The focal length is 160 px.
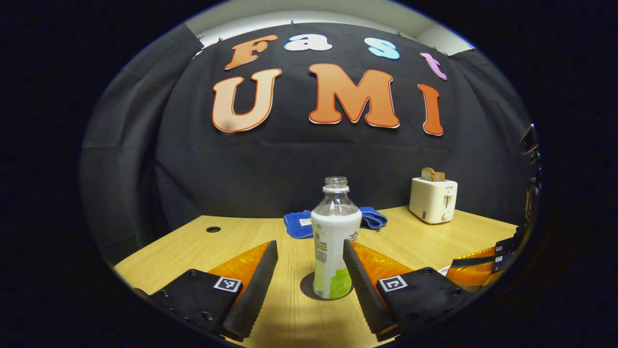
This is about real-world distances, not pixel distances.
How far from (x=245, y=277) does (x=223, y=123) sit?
1.835 ft

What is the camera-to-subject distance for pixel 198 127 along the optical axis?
0.466 meters

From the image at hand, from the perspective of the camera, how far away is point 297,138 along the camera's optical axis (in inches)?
19.39

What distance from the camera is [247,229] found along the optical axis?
43.9 cm

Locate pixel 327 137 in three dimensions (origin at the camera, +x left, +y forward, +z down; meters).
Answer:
(-0.062, 0.502, -0.148)

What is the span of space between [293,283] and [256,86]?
2.203ft

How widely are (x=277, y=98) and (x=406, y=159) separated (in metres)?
0.570

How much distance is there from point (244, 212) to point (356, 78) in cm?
73.5

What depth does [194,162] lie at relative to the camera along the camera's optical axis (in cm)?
47.4

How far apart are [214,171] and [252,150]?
0.175 m

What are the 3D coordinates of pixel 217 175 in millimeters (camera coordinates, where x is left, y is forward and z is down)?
(332, 494, -3)

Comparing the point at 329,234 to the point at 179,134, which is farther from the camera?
the point at 179,134

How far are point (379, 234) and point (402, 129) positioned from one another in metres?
0.454

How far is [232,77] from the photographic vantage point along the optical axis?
46.8 centimetres

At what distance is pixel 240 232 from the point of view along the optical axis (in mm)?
413

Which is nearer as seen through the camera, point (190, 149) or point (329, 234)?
point (329, 234)

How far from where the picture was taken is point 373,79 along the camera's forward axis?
18.09 inches

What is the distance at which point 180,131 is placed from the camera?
0.463 metres

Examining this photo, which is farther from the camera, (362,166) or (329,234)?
(362,166)

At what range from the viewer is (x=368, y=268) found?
0.083m

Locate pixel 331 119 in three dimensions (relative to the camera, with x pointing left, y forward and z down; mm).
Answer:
(-78, 483, -218)
